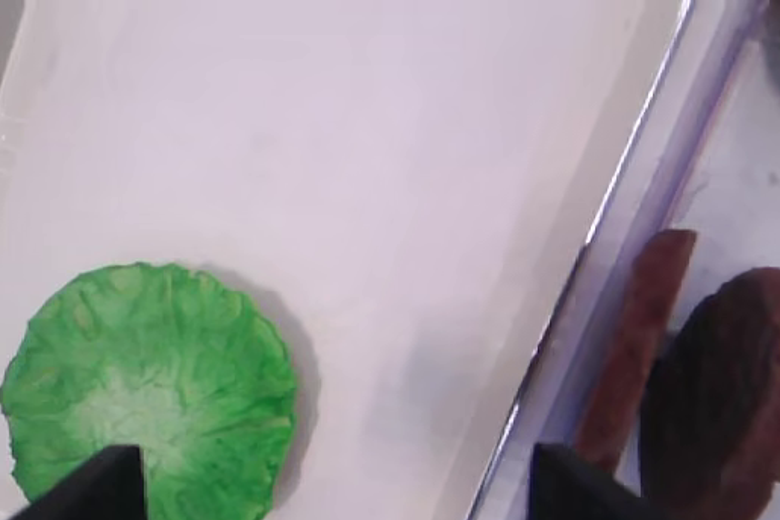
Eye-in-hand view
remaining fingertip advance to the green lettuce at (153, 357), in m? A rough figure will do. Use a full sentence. The axial distance from the jaws to the green lettuce at (153, 357) is 0.16 m.
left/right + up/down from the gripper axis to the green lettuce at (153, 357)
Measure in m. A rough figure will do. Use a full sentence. The sideways and vertical offset from the gripper's axis to the green lettuce at (153, 357) is 0.07 m left and 0.04 m down.
